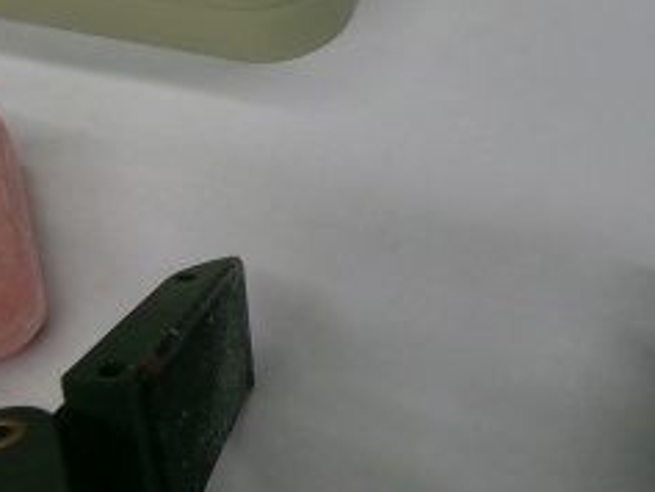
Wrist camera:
Query: Say which is nearer to the lens: the spot at pixel (565, 205) or the spot at pixel (236, 393).
Result: spot at pixel (236, 393)
Query: need distance the spot at pixel (305, 418) to the spot at pixel (236, 393)
Report lengths in centimeters. Just the number.
Result: 1.4
Query: I need to know if the spot at pixel (305, 418) is closer than 6cm to the camera. Return a boolean.
Result: false
